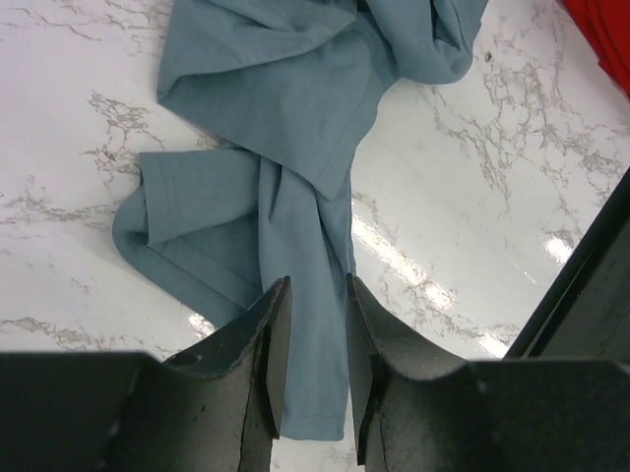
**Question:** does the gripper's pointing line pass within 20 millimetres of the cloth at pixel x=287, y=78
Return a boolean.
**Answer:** False

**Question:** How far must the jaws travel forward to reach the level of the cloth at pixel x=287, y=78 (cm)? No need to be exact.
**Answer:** 23 centimetres

